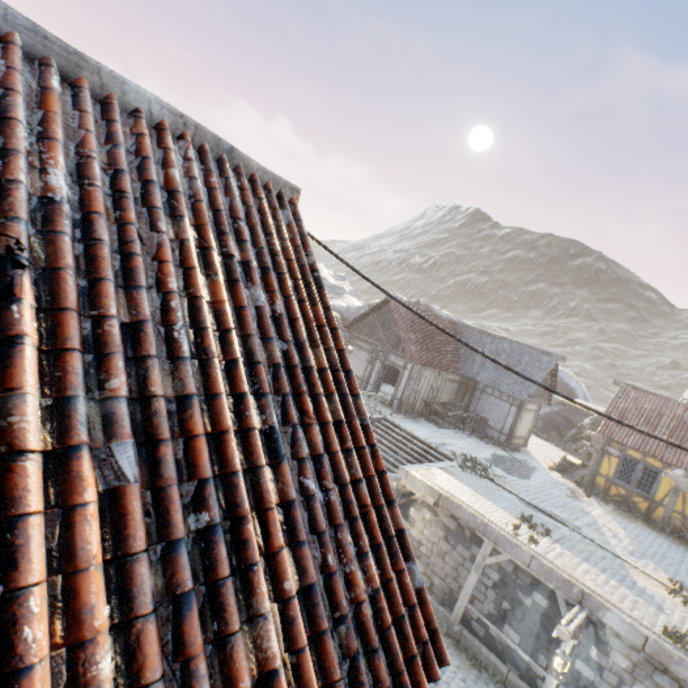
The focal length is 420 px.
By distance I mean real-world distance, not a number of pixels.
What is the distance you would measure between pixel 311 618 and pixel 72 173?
109 inches

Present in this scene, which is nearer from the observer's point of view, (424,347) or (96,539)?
(96,539)

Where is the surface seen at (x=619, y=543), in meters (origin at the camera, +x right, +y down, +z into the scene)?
(10.16, 7.29, 15.42)

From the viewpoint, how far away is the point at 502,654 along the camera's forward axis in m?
12.0

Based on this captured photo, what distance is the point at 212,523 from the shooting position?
82.1 inches

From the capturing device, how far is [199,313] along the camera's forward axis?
261 cm

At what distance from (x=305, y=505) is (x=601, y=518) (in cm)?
1953

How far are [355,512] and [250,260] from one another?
78.2 inches

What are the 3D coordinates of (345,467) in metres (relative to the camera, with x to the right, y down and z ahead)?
(0.02, 0.90, 3.16)

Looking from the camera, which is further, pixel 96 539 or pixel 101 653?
pixel 96 539

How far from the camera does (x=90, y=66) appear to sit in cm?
272

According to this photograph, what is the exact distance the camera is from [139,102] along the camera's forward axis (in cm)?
300

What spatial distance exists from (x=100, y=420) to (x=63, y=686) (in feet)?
2.98

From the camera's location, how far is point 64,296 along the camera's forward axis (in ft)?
6.52

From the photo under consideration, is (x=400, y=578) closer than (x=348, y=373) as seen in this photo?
Yes

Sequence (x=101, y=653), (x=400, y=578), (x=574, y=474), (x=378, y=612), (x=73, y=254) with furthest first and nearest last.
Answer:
(x=574, y=474) → (x=400, y=578) → (x=378, y=612) → (x=73, y=254) → (x=101, y=653)

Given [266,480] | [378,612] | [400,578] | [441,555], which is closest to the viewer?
[266,480]

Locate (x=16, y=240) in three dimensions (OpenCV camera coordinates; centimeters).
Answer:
(-145, -47, 191)

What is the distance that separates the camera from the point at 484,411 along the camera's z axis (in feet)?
83.5

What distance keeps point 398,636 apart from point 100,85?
4134 mm

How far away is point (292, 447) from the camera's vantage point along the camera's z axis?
278 centimetres

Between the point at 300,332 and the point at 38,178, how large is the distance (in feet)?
6.12

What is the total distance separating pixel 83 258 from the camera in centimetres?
221
